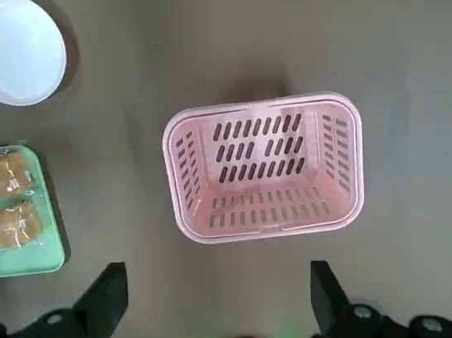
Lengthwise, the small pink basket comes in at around 27.6 centimeters.
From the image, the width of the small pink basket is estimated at 19.7 centimeters.
